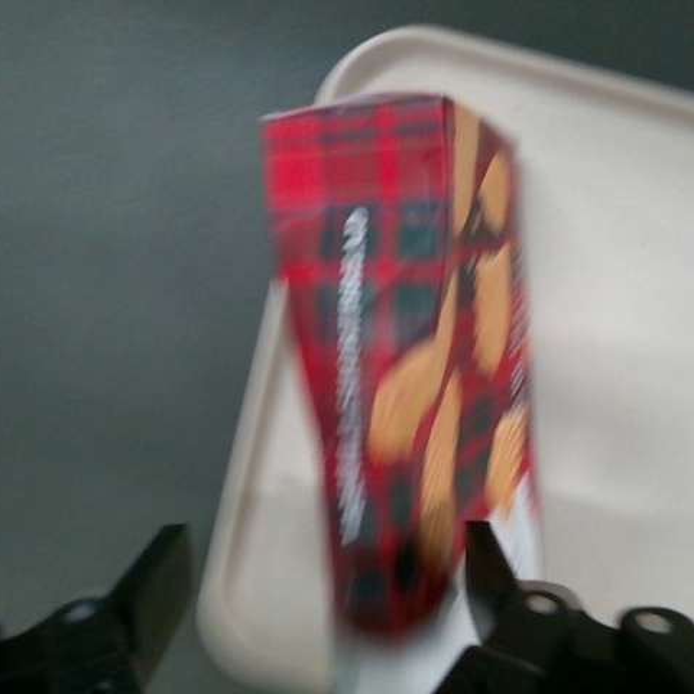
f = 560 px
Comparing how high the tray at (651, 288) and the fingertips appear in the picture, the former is higher.
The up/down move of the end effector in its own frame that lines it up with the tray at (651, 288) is 0.068 m up.
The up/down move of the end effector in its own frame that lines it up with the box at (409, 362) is 0.055 m up.
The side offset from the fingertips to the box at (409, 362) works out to 0.023 m to the right.
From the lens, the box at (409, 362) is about 0.133 m away.
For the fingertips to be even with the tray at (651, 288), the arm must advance 0.063 m.
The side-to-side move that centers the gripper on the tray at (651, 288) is 0.123 m to the right.
